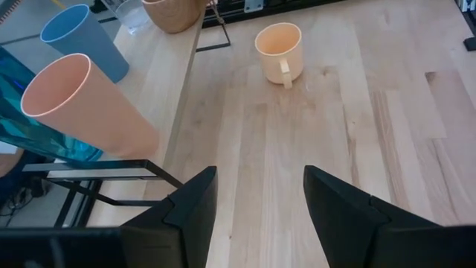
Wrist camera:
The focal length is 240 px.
Which vertical image direction should the gripper follow to keep its distance from the brown wooden mug? down
In the wrist camera image, does the handle need to be moved right or left to be at the brown wooden mug? left
To get the brown wooden mug over to the cup, would it have to go right or left in the image? right
